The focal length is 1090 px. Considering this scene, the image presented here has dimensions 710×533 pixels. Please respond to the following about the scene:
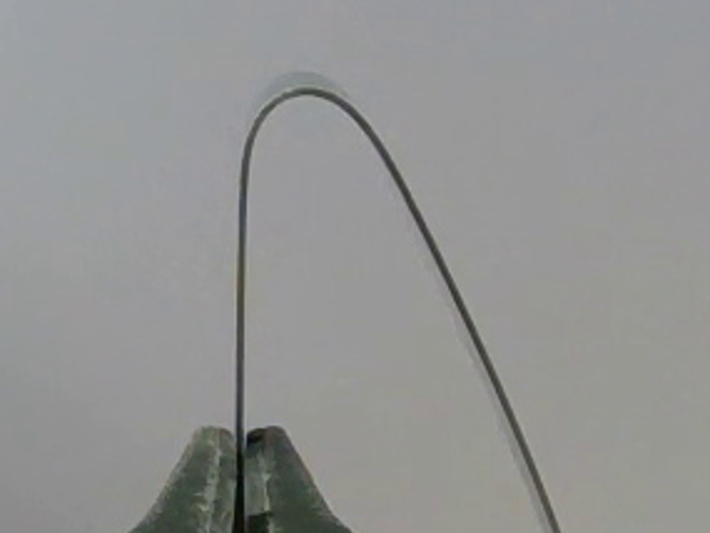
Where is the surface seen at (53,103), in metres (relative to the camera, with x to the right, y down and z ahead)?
(-0.197, -0.106, 0.697)

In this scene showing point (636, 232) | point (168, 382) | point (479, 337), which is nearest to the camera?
point (636, 232)

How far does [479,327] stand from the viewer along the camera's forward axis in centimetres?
67.6

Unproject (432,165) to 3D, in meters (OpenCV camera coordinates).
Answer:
(0.043, -0.058, 0.643)

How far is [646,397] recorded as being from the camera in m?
0.66

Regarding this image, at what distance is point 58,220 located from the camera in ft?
2.41

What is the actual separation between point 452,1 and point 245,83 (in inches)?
5.25

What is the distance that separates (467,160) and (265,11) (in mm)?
144

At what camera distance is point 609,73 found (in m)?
0.59

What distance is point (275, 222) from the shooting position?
27.08 inches

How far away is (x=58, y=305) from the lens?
76.5 centimetres

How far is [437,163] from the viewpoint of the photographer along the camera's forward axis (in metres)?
0.64

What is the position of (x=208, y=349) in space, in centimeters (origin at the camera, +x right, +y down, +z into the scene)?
(-10.3, 5.8, 74.4)

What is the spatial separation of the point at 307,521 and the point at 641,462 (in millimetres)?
613

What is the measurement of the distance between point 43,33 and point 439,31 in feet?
0.83

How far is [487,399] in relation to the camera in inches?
27.41

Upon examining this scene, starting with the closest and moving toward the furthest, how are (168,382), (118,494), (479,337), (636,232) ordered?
1. (636,232)
2. (479,337)
3. (168,382)
4. (118,494)

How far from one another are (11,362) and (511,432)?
0.38 m

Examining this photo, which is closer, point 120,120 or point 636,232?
point 636,232

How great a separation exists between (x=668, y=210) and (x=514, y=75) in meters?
0.11

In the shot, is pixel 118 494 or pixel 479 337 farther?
pixel 118 494

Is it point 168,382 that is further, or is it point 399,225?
point 168,382

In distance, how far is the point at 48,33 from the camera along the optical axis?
67.6 centimetres
